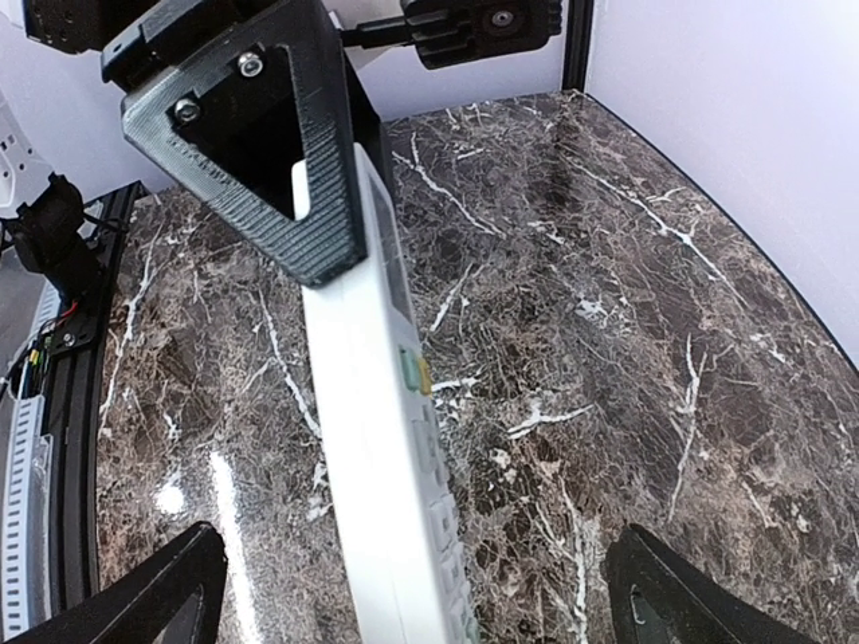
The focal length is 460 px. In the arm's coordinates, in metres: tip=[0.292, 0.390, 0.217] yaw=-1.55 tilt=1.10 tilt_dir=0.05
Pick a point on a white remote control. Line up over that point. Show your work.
White remote control: pixel (377, 458)
Spot straight below the gripper: (418, 556)
Offset right in the picture ≈ -0.008 m
Offset up in the picture ≈ 0.017 m
Picture right, in the arm's axes = (cos(yaw), sin(yaw)) = (cos(-1.55), sin(-1.55)) = (0.021, -1.000)
Picture up, in the arm's axes = (-sin(yaw), cos(yaw)) = (1.000, 0.021)
Move = offset right * picture right + offset up * picture up = -0.008 * (0.021, -1.000) + 0.017 * (1.000, 0.021) = (0.017, 0.008) m
New position = tip + move = (0.292, 0.390) + (0.017, 0.008) = (0.309, 0.398) m
Distance to move = sqrt(0.017^2 + 0.008^2) = 0.019 m
Lined up before moving (within 0.02 m)? 0.019 < 0.02, so yes
